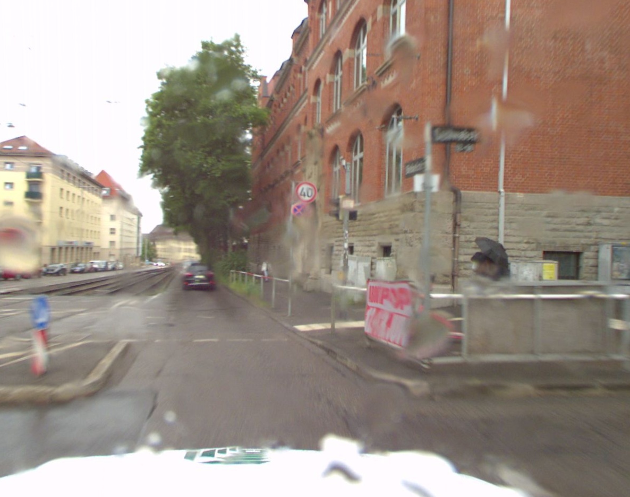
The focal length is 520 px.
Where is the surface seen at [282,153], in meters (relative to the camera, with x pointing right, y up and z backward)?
(-3.15, 7.97, -43.82)

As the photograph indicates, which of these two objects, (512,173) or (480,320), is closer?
(480,320)

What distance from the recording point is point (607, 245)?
15.4 m

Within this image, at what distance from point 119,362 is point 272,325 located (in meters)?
5.31

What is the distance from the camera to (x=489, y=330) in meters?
6.81

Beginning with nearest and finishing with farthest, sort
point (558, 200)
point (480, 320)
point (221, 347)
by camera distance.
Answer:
point (480, 320)
point (221, 347)
point (558, 200)

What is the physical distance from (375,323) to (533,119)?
991 cm

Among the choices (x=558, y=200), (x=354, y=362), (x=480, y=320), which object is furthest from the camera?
(x=558, y=200)

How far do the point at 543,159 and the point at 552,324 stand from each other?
31.6ft

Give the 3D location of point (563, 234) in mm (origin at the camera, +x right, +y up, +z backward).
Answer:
(6466, 377, -15518)

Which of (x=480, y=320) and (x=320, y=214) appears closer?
(x=480, y=320)

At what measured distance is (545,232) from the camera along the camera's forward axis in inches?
606

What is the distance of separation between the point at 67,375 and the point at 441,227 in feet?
36.5

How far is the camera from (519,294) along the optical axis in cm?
686

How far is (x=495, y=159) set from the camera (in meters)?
15.2

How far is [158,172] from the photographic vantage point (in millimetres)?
48985

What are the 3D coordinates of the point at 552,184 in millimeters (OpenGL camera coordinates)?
(6212, 1708, -15550)

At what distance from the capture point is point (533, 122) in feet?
50.5

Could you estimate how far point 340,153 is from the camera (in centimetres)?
2218

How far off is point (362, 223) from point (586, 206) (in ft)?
21.3

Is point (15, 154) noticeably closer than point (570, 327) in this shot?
No

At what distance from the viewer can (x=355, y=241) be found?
19586 millimetres

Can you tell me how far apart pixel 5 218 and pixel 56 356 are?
7006cm
